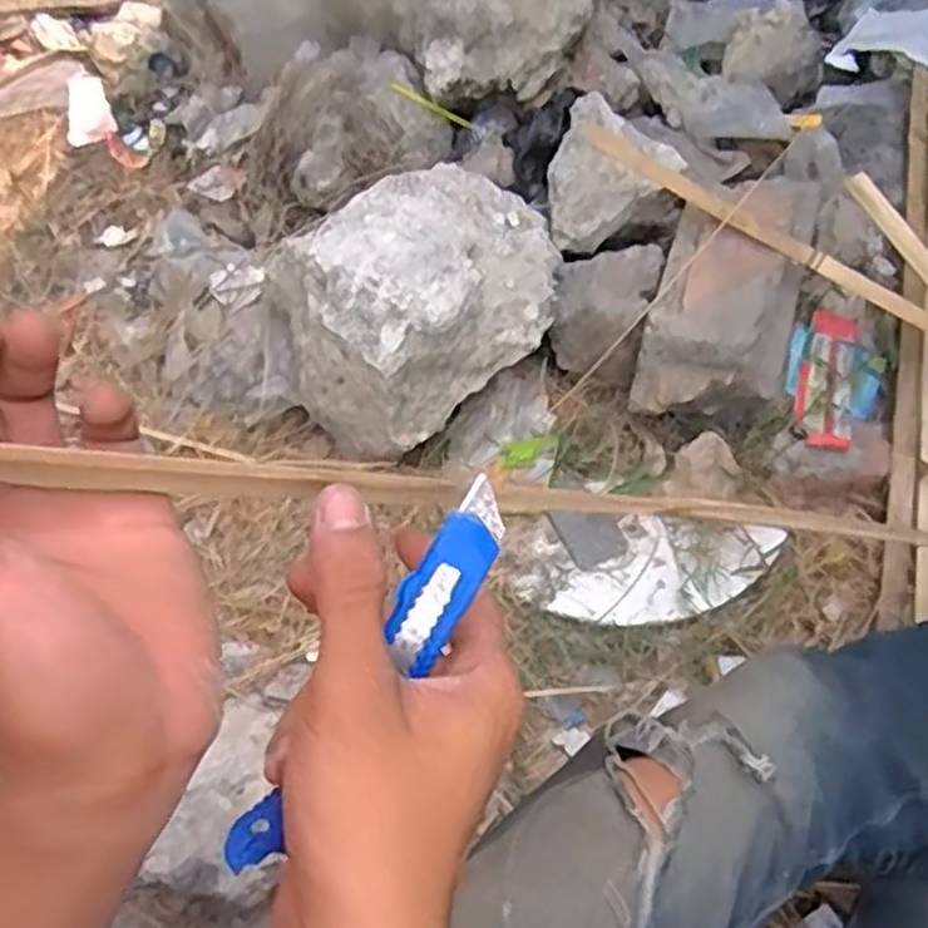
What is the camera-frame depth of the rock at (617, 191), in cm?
109.4
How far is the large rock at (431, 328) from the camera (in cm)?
97.2
